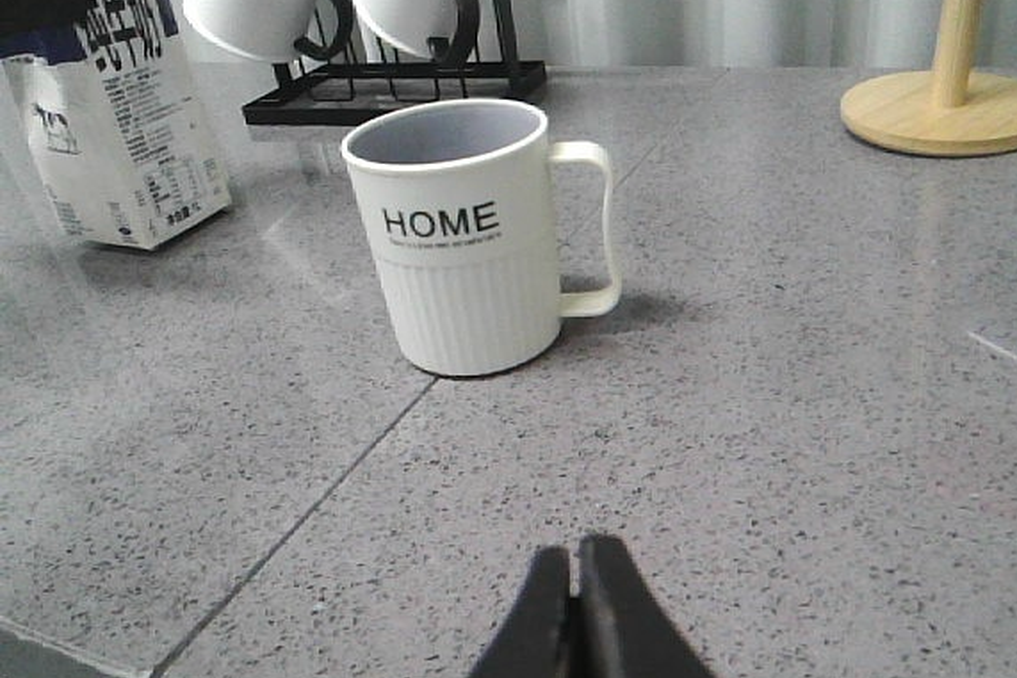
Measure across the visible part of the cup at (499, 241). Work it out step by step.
Physical span: about 11.5 cm
Opposite edges: (459, 100), (533, 357)
Span in pixels = sqrt((533 - 459)^2 + (357 - 100)^2) = 267 px
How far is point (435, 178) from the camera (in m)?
0.32
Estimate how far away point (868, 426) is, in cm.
32.4
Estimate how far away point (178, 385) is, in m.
0.40
